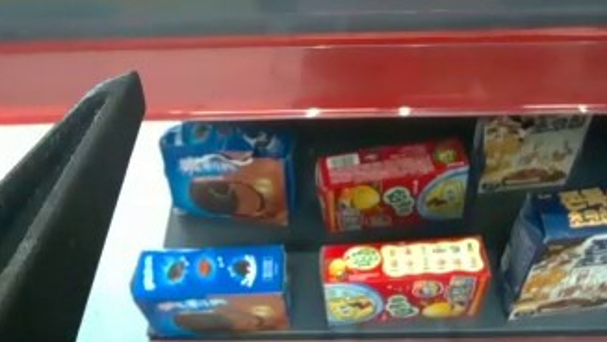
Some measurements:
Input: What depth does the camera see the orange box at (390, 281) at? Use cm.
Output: About 52.2 centimetres.
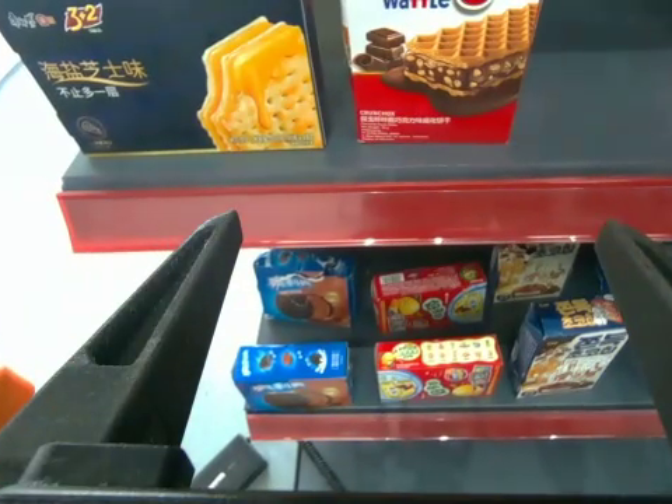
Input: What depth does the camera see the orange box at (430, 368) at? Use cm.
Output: About 52.1 centimetres.
